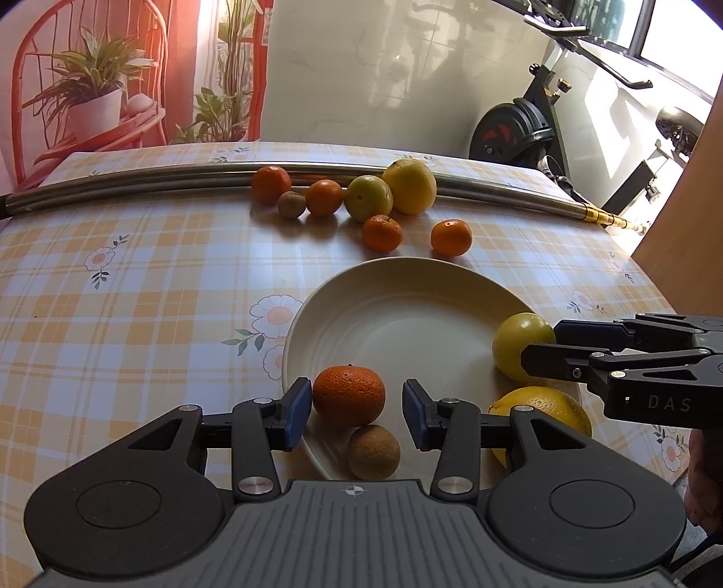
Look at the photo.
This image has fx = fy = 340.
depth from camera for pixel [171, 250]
The image puts pixel [171, 250] at a depth of 25.1 cm.
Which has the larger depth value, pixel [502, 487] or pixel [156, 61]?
Between pixel [502, 487] and pixel [156, 61], the one lying at greater depth is pixel [156, 61].
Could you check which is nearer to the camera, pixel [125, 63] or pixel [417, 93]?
Of pixel [125, 63] and pixel [417, 93], the camera is closer to pixel [125, 63].
